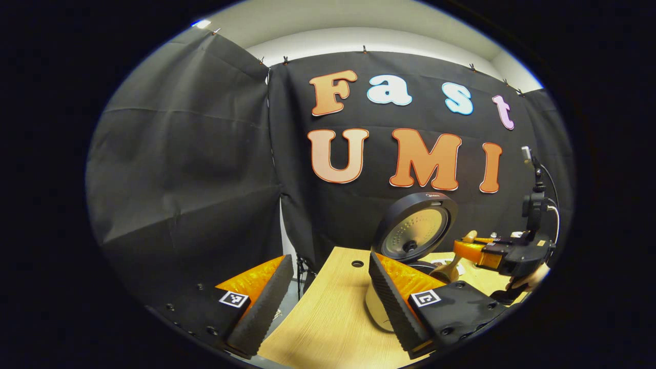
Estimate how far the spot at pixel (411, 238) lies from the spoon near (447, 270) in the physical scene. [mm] Between the spoon near (447, 270) and the spot at pixel (411, 238), the distance is 154 millimeters.
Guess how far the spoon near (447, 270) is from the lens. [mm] The distance from the camera to the spoon near (447, 270) is 241 millimeters.
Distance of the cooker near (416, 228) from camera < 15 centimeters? No
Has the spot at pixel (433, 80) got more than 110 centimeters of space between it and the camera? No
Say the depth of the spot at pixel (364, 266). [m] Looking through the camera, the spot at pixel (364, 266) is about 0.658 meters away.
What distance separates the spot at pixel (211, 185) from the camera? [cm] From the viewpoint of this photo, the spot at pixel (211, 185) is 52.1 centimeters away.
